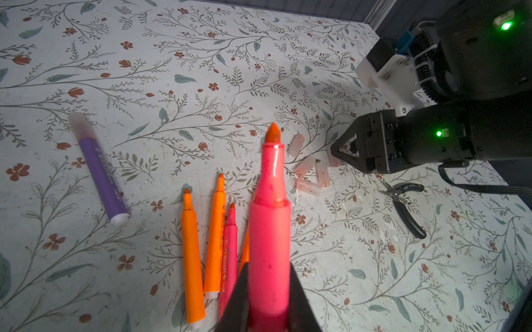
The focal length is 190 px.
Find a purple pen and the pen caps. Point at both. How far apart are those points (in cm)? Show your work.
Purple pen: at (99, 172), depth ~ 18.8 cm
Pen caps: at (305, 166), depth ~ 27.8 cm
Gap in the image plane ~ 22.6 cm
Depth gap = 27.8 - 18.8 = 9.0 cm
Distance = sqrt(gap in the image plane**2 + depth gap**2) = sqrt(22.6**2 + 9.0**2) = 24.3 cm
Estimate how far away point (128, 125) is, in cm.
23.1
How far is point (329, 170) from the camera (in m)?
0.295
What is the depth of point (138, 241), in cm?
18.2
